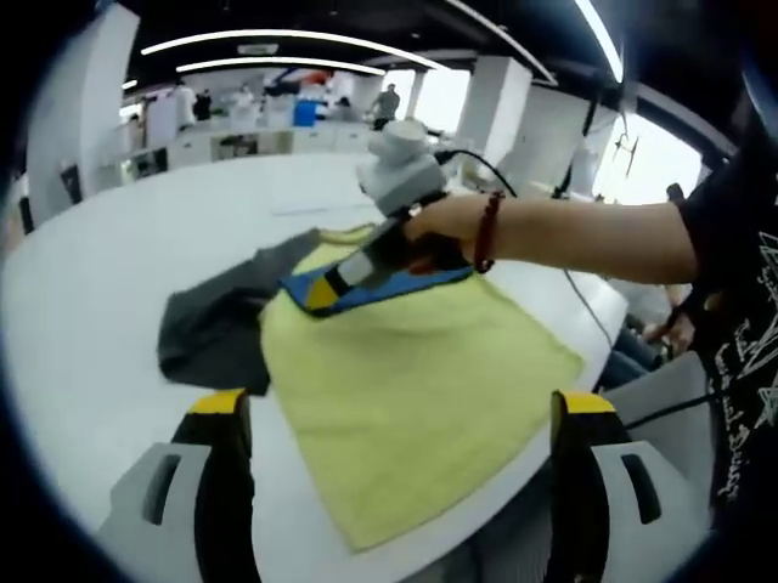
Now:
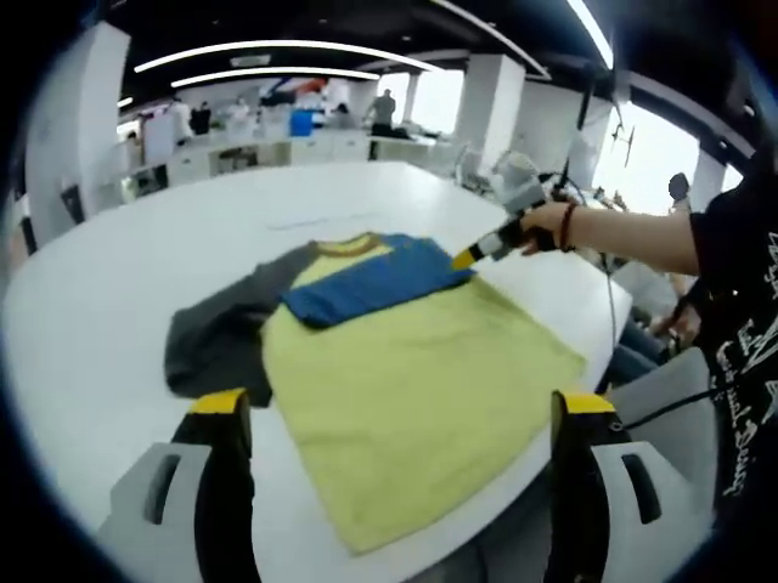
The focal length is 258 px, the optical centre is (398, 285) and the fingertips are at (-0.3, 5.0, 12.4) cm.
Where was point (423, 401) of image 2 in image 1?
[423, 394]
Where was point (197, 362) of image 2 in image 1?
[193, 345]
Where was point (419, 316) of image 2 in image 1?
[420, 309]
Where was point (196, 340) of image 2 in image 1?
[193, 324]
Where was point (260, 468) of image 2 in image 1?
[259, 462]
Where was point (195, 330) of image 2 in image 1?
[192, 314]
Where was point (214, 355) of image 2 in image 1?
[211, 339]
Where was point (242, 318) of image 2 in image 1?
[242, 302]
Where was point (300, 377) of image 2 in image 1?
[300, 365]
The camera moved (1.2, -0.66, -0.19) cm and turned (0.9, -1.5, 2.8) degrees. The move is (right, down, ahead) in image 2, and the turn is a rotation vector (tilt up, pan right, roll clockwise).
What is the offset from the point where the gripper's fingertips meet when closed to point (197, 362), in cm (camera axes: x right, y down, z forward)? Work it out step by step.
Match in image 1: (193, 345)
Lens distortion: too large to triangulate
Depth ≈ 21.1 cm
Right of the camera ≈ -22.2 cm
Down from the camera ≈ 8.5 cm
From the fingertips = (right, down, depth) - fingertips = (-22.2, 8.5, 21.1) - (-0.3, 5.0, 12.4) = (-21.9, 3.5, 8.7) cm
If I closed now, would that point be between the fingertips? no
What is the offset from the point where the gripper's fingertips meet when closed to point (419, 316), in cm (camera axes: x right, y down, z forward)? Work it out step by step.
Match in image 1: (420, 309)
Lens distortion: too large to triangulate
Depth ≈ 34.4 cm
Right of the camera = (x - centre x) * depth / focal length = (419 - 398) * 34.4 / 258 = 2.8 cm
Down from the camera = (y - centre y) * depth / focal length = (316 - 285) * 34.4 / 258 = 4.1 cm
From the fingertips = (right, down, depth) - fingertips = (2.8, 4.1, 34.4) - (-0.3, 5.0, 12.4) = (3.1, -0.9, 22.0) cm
If I closed now, would that point be between the fingertips? no
